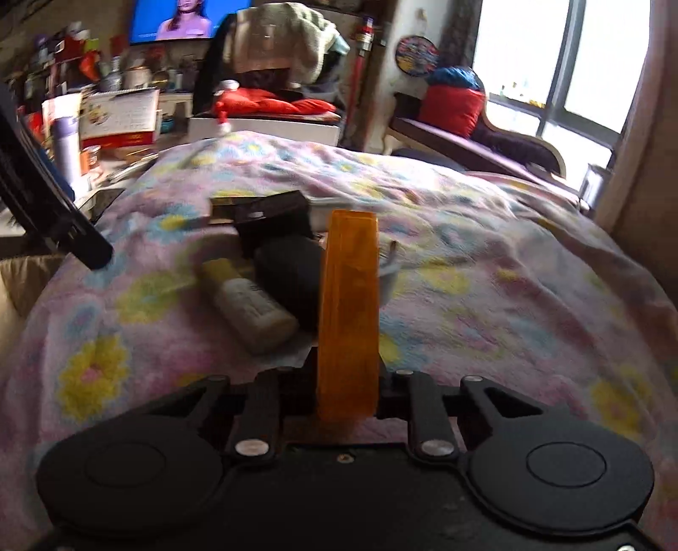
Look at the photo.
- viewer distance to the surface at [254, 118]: 30.5in
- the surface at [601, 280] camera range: 13.9in
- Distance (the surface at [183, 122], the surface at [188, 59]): 83.2in
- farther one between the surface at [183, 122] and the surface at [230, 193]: The surface at [183, 122]
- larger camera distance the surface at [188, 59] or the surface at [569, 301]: The surface at [188, 59]
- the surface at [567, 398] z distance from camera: 6.0in
